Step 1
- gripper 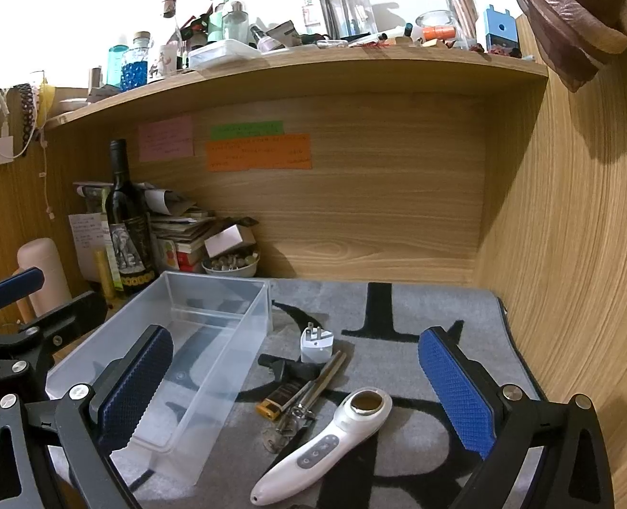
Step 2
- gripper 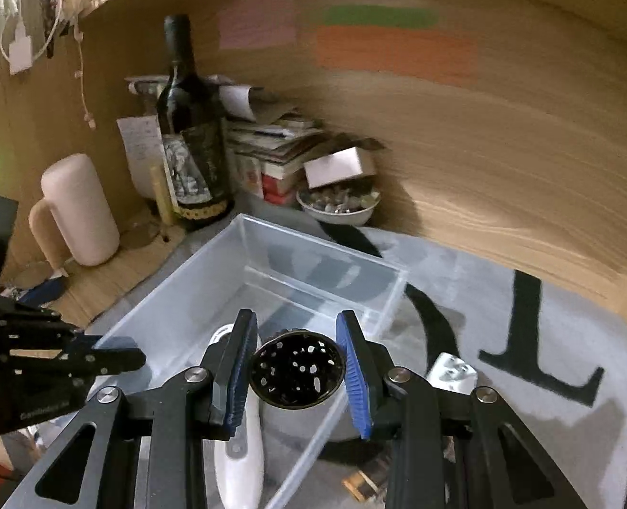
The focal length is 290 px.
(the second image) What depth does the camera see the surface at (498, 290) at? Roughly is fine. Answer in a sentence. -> I'd say 12 inches.
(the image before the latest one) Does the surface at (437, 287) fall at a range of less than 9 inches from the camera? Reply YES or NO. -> NO
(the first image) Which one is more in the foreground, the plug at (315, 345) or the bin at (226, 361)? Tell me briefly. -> Closer: the bin
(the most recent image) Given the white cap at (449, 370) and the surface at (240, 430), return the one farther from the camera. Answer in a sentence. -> That's the white cap at (449, 370).
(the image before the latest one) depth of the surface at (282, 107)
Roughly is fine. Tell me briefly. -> About 19 inches.
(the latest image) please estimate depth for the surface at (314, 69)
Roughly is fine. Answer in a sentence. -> It's roughly 14 inches from the lens.
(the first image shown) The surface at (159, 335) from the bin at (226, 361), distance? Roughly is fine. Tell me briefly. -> Straight line: 7 inches.
